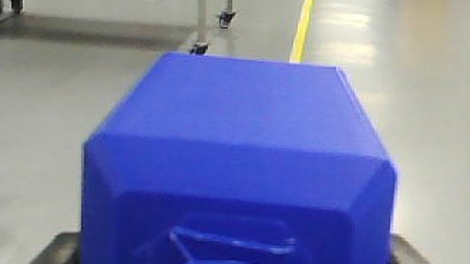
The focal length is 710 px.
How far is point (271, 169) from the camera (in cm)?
10.4
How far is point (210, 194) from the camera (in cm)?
10.0
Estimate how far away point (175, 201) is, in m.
0.100
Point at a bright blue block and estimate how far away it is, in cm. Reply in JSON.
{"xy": [239, 177], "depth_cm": 10.3}
